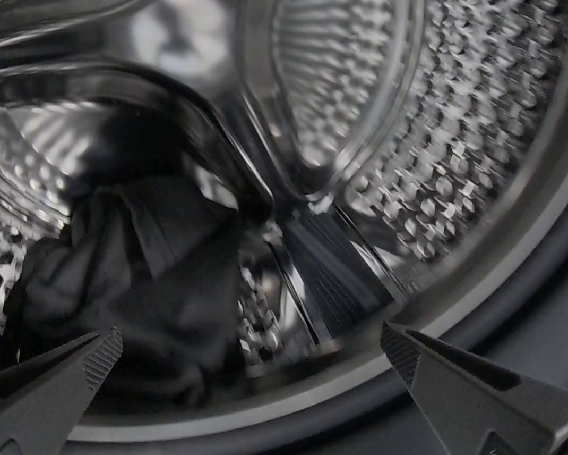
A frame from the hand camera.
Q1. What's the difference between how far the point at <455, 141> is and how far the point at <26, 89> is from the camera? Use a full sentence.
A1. Behind the point at <26, 89>, at a greater camera distance, sits the point at <455, 141>, by 9.3 centimeters.

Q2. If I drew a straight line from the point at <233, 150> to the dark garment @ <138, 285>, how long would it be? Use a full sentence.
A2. In the real scene, the point at <233, 150> and the dark garment @ <138, 285> are separated by 15.9 centimeters, point to point.

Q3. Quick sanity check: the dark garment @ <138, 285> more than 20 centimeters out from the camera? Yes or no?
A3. No.

